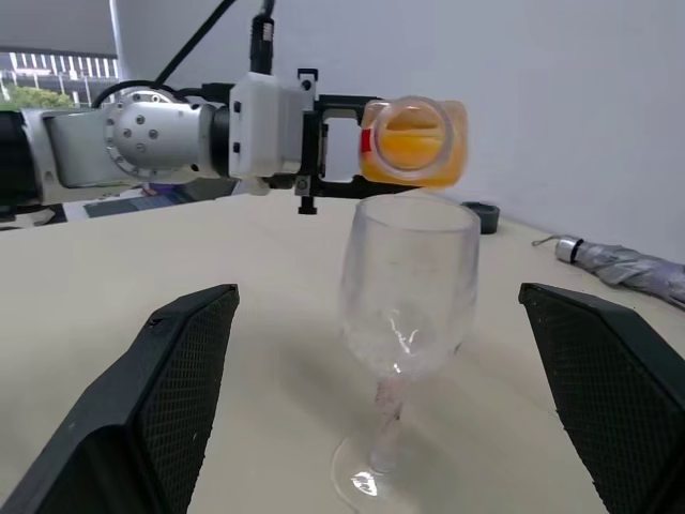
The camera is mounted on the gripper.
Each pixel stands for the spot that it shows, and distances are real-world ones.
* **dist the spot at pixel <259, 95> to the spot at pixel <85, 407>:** 17cm
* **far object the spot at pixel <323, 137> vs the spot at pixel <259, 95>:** the spot at pixel <323, 137>
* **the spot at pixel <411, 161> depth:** 21cm
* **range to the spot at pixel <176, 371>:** 7cm
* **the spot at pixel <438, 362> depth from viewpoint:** 22cm
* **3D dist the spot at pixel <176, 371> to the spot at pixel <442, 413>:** 28cm
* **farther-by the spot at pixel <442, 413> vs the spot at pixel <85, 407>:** 26cm
